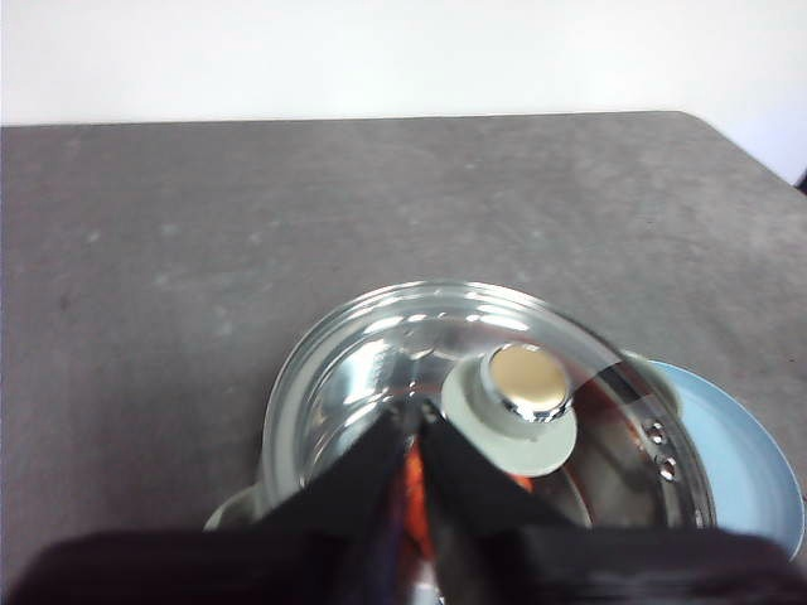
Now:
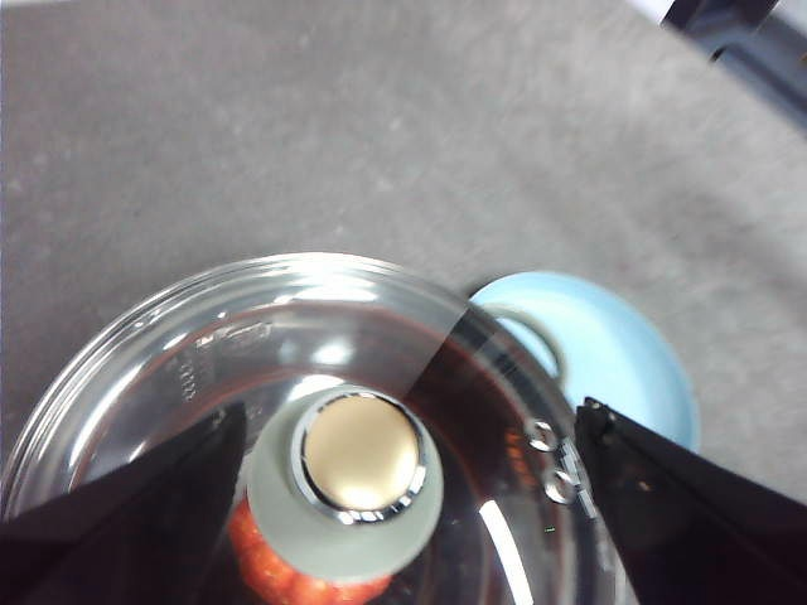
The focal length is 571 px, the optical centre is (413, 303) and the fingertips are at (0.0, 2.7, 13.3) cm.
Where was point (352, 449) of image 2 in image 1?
[520, 377]
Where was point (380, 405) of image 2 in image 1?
[540, 355]
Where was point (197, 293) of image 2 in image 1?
[402, 296]
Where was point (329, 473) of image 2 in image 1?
[504, 386]
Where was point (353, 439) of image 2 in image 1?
[521, 370]
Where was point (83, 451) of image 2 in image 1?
[318, 390]
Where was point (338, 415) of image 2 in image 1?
[512, 354]
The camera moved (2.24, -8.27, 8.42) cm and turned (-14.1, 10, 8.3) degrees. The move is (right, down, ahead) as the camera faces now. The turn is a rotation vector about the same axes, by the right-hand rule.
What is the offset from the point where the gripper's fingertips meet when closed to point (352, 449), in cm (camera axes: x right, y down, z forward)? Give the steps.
In image 1: (520, 377)
Lens distortion: small
With the camera's turn undone = (520, 377) rotated by (14.1, -10, -8.3) degrees = (418, 227)
Parallax in y = 227 - 449 = -222 px
Pixels from centre = 227 - 303 = -76 px
Depth = (focal length × move down - pixels from centre × move ahead) / parallax = (571 × (-8.27) - (-76) × 8.42) / (-222) = (-4722.17 - (-639.92)) / (-222) = -4082.25 / (-222) = 18.4 cm
Right of the camera = (x - centre x) × depth / focal length = (352 - 413) × 18.4 / 571 = -2.0 cm
Down from the camera = (y - centre y) × depth / focal length = (449 - 303) × 18.4 / 571 = 4.7 cm
From the fingertips = (right, down, depth) - fingertips = (-2.0, 4.7, 18.4) - (0.0, 2.7, 13.3) = (-2.0, 2.0, 5.1) cm
Would the fingertips close on that exact spot? no
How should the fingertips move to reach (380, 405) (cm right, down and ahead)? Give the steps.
In image 1: (540, 355)
Lens distortion: small
With the camera's turn undone = (540, 355) rotated by (14.1, -10, -8.3) degrees = (435, 203)
Parallax in y = 203 - 405 = -202 px
Pixels from centre = 203 - 303 = -100 px
Depth = (focal length × move down - pixels from centre × move ahead) / parallax = (571 × (-8.27) - (-100) × 8.42) / (-202) = (-4722.17 - (-842)) / (-202) = -3880.17 / (-202) = 19.2 cm
Right of the camera = (x - centre x) × depth / focal length = (380 - 413) × 19.2 / 571 = -1.1 cm
Down from the camera = (y - centre y) × depth / focal length = (405 - 303) × 19.2 / 571 = 3.4 cm
From the fingertips = (right, down, depth) - fingertips = (-1.1, 3.4, 19.2) - (0.0, 2.7, 13.3) = (-1.1, 0.7, 5.9) cm
Would the fingertips close on that exact spot? no
